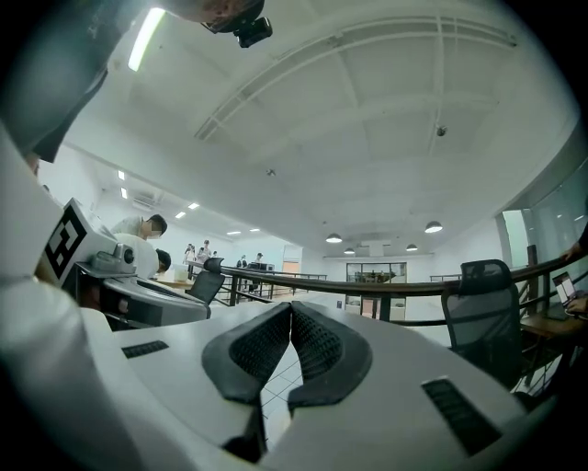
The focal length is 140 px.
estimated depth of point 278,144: 272 centimetres.
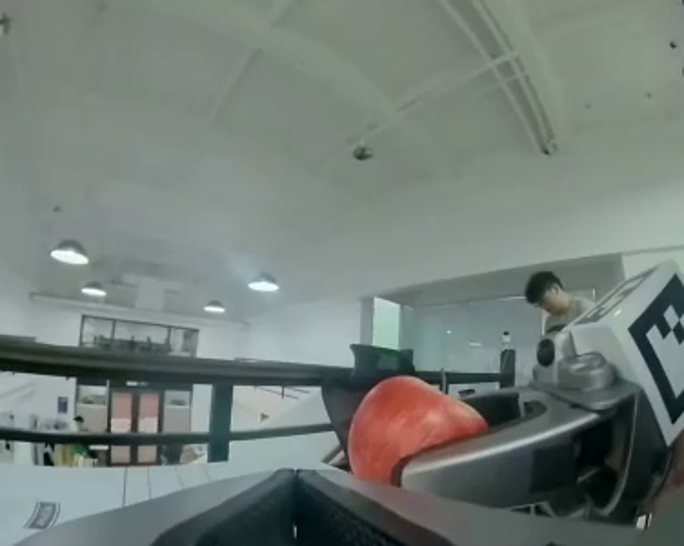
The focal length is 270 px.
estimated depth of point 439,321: 542 centimetres.
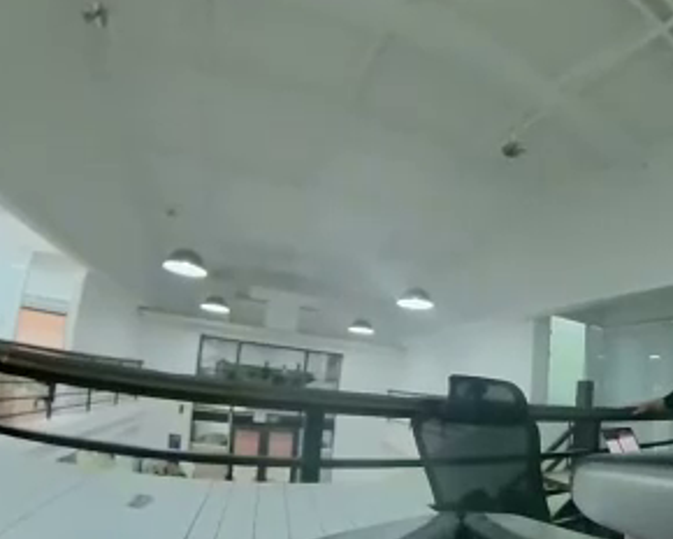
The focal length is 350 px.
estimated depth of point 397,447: 599 centimetres.
